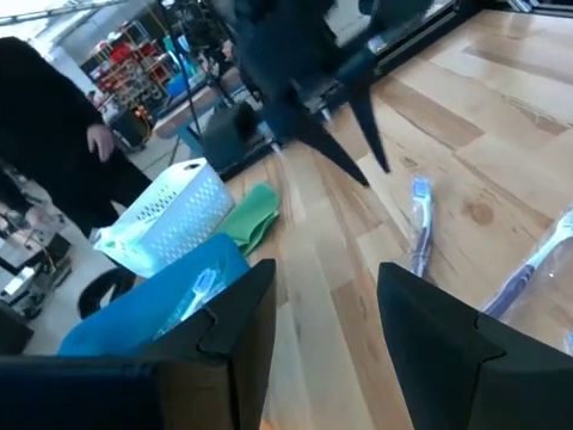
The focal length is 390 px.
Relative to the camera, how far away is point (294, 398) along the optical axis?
30.8 centimetres

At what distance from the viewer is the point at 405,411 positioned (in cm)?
25.1

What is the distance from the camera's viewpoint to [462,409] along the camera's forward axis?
6.3cm

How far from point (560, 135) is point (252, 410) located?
38.5 cm

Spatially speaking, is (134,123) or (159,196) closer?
(159,196)

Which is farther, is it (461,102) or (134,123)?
(134,123)

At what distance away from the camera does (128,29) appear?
15.132ft

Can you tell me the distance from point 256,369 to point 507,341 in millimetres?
46

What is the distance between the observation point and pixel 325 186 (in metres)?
0.516

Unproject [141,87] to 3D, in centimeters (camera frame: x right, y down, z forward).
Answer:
(-181.1, -158.7, 485.7)

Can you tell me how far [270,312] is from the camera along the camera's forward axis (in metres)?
0.093

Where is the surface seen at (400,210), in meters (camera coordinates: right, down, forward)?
(0.117, -0.004, 0.396)

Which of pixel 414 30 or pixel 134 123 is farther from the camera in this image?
pixel 134 123

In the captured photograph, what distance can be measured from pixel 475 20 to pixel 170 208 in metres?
0.568

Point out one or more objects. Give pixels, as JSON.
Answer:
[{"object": "person", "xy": [6, 131]}]

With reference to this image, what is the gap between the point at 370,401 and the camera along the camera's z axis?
0.882 feet

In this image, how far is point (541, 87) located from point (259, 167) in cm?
43.6

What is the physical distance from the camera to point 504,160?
0.362 m
